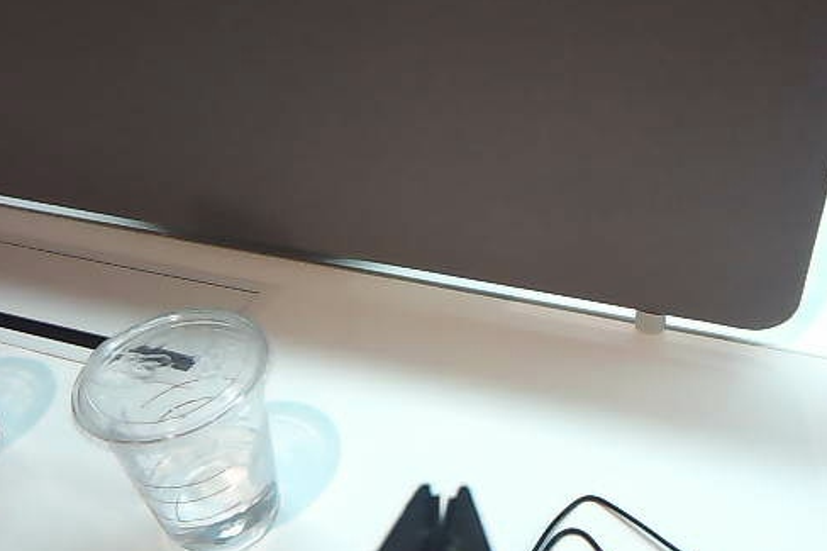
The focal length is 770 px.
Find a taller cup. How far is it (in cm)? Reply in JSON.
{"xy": [180, 428], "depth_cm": 37.6}
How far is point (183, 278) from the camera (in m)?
0.661
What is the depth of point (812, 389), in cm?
54.8
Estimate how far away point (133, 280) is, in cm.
66.2
